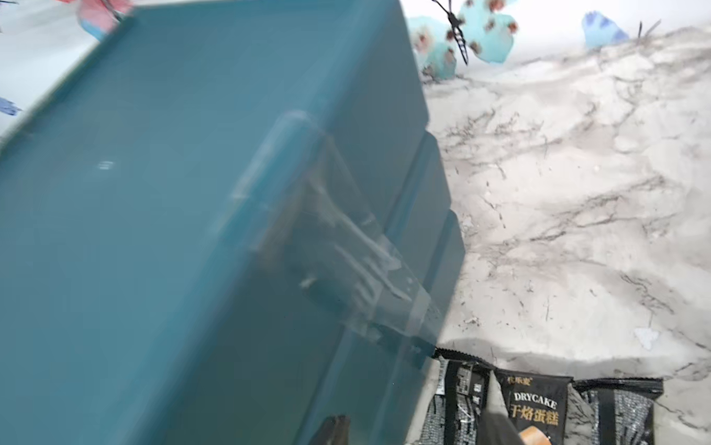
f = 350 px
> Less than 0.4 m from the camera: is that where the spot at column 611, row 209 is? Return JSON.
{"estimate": true}
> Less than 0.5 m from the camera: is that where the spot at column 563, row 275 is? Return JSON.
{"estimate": true}
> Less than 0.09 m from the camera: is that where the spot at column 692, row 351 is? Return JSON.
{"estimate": false}
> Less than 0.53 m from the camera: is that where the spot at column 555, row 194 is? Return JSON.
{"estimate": true}
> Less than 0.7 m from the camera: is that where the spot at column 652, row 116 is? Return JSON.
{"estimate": true}
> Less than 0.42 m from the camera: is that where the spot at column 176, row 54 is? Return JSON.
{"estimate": true}
